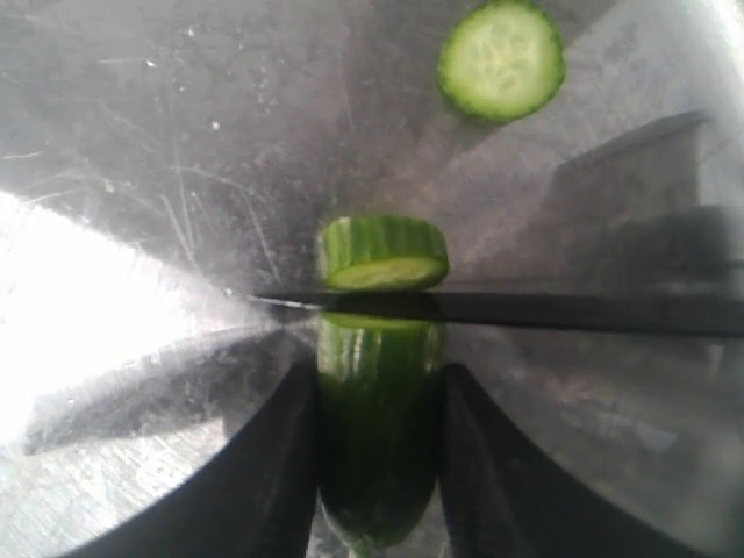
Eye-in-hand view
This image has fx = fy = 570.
Suppose the knife @ column 545, row 310 and the vegetable @ column 379, row 443 swapped spots. In the image, which side of the knife @ column 545, row 310 would the vegetable @ column 379, row 443 then be on: left or right?
Answer:
Right
Does the plate @ column 140, row 174 come after or before the image centre in a left-to-right scan?
Answer:
Before
To carry something from the vegetable @ column 379, row 443 over to the knife @ column 545, row 310, which direction in the camera image does the arm travel, left or right?
Answer:
Right
Which image direction, right or left, takes a centred tool away from the plate @ column 140, row 174?
Answer:
Right
